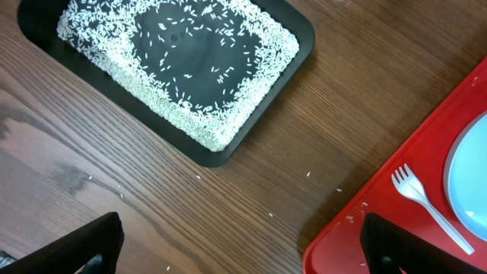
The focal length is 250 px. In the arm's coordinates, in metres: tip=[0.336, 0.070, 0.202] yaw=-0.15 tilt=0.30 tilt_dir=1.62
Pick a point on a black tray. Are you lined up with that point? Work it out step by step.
Black tray: at (39, 12)
Going straight down, the gripper lands at: (253, 137)
Error right in the image ≈ -0.238 m
Error up in the image ≈ 0.140 m
Image right, in the arm's axes = (cos(yaw), sin(yaw)) = (cos(-0.15), sin(-0.15)) = (0.989, -0.149)
Image up, in the arm's axes = (-sin(yaw), cos(yaw)) = (0.149, 0.989)
Move = error right · image right + error up · image up = -0.238 · (0.989, -0.149) + 0.140 · (0.149, 0.989) = (-0.215, 0.174) m
Target = tip + move = (0.336, 0.070) + (-0.215, 0.174) = (0.121, 0.244) m
Distance to move = √((-0.215)² + 0.174²) = 0.277 m
Lined up (within 0.02 m)? 0.277 ≥ 0.02, so no
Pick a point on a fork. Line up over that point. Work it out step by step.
Fork: at (406, 182)
Going straight down, the gripper lands at: (253, 137)
Error right in the image ≈ 0.186 m
Error up in the image ≈ -0.052 m
Image right, in the arm's axes = (cos(yaw), sin(yaw)) = (cos(-0.15), sin(-0.15)) = (0.989, -0.149)
Image up, in the arm's axes = (-sin(yaw), cos(yaw)) = (0.149, 0.989)
Move = error right · image right + error up · image up = 0.186 · (0.989, -0.149) + (-0.052) · (0.149, 0.989) = (0.176, -0.079) m
Target = tip + move = (0.336, 0.070) + (0.176, -0.079) = (0.512, -0.009) m
Distance to move = √(0.176² + (-0.079)²) = 0.193 m
Lined up before moving (within 0.02 m)? 0.193 ≥ 0.02, so no
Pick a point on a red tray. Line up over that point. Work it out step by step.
Red tray: at (333, 254)
Going straight down, the gripper lands at: (253, 137)
Error right in the image ≈ 0.108 m
Error up in the image ≈ -0.157 m
Image right, in the arm's axes = (cos(yaw), sin(yaw)) = (cos(-0.15), sin(-0.15)) = (0.989, -0.149)
Image up, in the arm's axes = (-sin(yaw), cos(yaw)) = (0.149, 0.989)
Move = error right · image right + error up · image up = 0.108 · (0.989, -0.149) + (-0.157) · (0.149, 0.989) = (0.083, -0.171) m
Target = tip + move = (0.336, 0.070) + (0.083, -0.171) = (0.419, -0.101) m
Distance to move = √(0.083² + (-0.171)²) = 0.190 m
Lined up before moving (within 0.02 m)? 0.190 ≥ 0.02, so no
